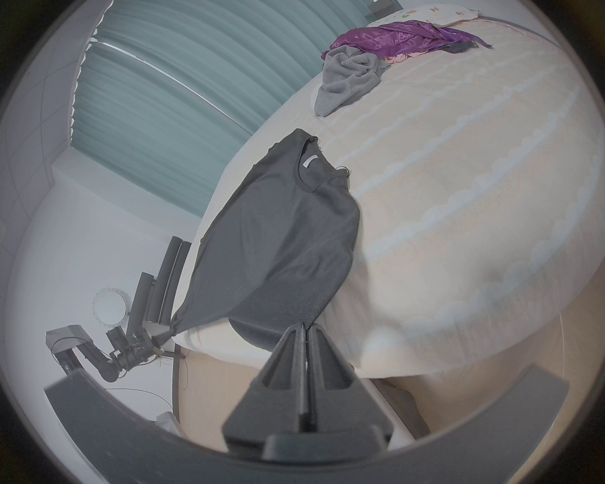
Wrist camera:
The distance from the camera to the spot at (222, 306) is 280 millimeters.
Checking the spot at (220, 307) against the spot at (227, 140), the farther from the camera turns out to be the spot at (227, 140).
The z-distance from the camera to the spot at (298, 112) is 535 millimeters.
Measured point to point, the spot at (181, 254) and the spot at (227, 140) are 1642 millimeters apart.
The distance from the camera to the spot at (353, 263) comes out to 153 millimeters.
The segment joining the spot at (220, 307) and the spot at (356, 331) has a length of 265 millimeters.
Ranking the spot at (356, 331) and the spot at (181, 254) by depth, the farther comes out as the spot at (181, 254).
